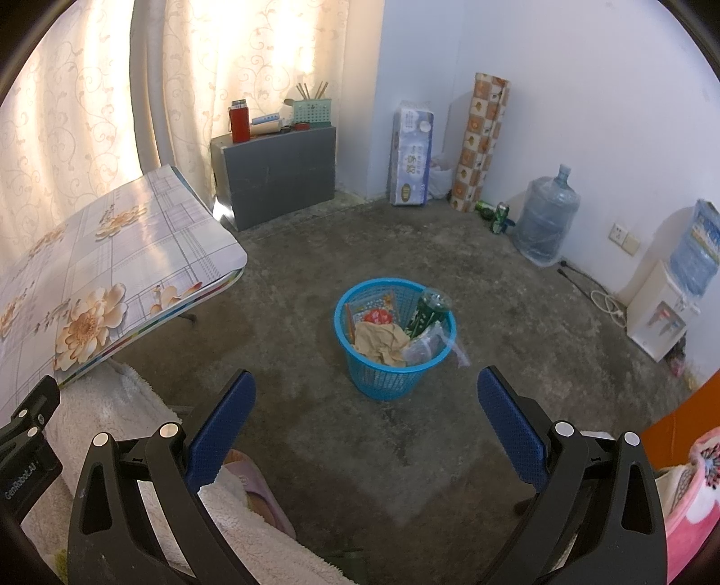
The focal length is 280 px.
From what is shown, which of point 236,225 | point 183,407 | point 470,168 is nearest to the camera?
point 183,407

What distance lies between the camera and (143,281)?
21.8 cm

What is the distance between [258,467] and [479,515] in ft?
1.67

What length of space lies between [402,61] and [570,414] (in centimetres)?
157.2

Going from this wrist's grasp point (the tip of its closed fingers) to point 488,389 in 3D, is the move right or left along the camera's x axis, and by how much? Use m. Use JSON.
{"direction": "right", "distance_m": 0.046}

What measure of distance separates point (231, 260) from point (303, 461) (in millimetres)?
485

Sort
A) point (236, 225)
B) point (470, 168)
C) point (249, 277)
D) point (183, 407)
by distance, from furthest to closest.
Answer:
point (470, 168)
point (236, 225)
point (249, 277)
point (183, 407)

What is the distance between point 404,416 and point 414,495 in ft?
0.66

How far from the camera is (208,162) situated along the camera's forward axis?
3.392 ft

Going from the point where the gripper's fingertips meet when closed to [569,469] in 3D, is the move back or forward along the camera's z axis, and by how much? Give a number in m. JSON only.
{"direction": "back", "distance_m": 0.083}

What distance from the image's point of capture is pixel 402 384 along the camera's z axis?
1.846 feet

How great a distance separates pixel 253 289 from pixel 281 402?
425 mm

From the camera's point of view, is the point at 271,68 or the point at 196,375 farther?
the point at 271,68

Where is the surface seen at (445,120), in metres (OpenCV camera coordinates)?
(0.463, -1.043, 1.363)

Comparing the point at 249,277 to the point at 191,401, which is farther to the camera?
the point at 249,277

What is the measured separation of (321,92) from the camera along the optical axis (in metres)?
1.01

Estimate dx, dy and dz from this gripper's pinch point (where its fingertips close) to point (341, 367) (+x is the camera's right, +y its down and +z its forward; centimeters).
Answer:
(-7.0, 15.2, 57.8)

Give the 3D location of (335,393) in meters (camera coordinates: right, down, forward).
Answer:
(-0.078, 0.243, 0.652)

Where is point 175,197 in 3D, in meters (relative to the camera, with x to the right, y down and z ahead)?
(-0.331, -0.170, 0.370)

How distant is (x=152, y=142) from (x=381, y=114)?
3.493 ft

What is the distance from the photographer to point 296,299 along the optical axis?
0.87 metres

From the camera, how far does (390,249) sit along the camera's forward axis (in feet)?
3.61

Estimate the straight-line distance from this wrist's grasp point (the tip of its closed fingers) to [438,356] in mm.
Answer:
401

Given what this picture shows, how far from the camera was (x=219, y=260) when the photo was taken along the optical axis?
0.815ft

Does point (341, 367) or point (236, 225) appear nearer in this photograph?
point (341, 367)

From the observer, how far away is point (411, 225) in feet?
4.12

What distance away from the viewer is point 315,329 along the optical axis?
79.1cm
